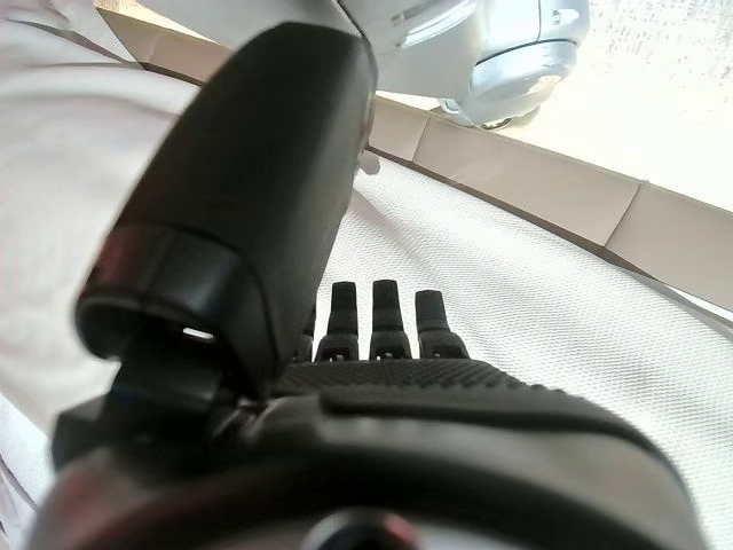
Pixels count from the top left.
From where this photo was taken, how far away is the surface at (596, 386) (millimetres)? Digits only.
292
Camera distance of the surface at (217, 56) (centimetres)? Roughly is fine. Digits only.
57
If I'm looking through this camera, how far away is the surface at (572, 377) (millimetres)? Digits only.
296
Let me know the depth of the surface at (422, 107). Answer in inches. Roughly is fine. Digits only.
18
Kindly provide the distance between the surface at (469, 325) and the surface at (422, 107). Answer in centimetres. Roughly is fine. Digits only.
31
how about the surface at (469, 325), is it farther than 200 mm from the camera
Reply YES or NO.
YES
